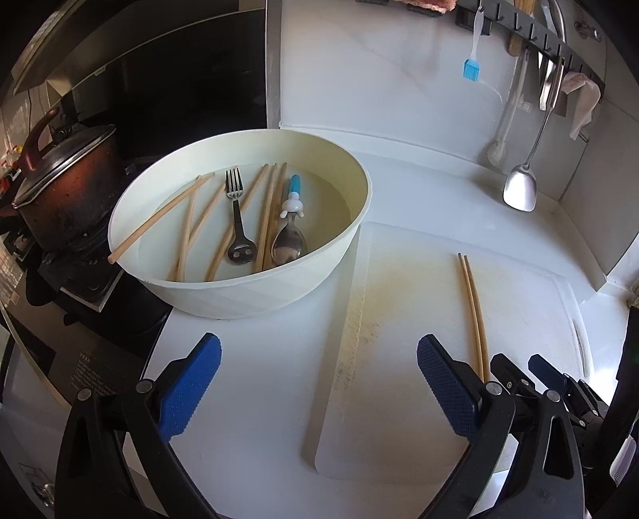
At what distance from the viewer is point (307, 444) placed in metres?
0.15

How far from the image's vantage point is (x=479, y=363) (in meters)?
0.18

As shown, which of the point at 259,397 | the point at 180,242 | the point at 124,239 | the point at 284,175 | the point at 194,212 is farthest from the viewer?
the point at 284,175

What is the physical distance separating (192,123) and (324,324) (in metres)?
0.46

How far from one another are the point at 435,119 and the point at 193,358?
530 mm

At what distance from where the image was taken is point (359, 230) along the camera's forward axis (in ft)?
0.95

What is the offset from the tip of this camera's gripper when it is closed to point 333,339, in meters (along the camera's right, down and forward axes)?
(0.012, 0.029, 0.076)

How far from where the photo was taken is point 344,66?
0.34 metres

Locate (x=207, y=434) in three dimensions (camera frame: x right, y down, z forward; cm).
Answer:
(-8.8, 13.3, 14.5)

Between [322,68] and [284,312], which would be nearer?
[284,312]

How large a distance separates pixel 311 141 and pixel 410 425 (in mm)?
349

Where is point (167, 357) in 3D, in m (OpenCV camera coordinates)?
(-0.142, 0.084, 0.184)

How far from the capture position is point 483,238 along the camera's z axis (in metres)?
0.31

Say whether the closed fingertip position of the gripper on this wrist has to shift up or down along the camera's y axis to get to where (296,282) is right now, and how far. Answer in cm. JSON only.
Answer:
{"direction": "up", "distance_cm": 2.3}

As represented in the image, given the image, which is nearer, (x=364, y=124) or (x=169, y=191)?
(x=169, y=191)

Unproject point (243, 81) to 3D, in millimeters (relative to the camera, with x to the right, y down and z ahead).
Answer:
(-132, -319, 318)

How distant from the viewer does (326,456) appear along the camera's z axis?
139 millimetres

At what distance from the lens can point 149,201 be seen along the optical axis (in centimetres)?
26.4

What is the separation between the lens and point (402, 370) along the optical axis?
18.2cm

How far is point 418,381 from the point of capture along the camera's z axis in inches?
6.89

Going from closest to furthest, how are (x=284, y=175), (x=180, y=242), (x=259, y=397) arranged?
(x=259, y=397), (x=180, y=242), (x=284, y=175)

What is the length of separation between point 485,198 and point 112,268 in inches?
25.66

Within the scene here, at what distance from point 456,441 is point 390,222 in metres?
0.27

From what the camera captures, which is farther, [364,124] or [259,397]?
[364,124]

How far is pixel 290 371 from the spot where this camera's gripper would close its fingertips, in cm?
7.9

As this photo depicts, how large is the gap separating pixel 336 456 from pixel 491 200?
50.6cm

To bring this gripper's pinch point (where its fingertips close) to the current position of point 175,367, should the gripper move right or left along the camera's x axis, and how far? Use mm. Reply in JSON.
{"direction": "left", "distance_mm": 53}
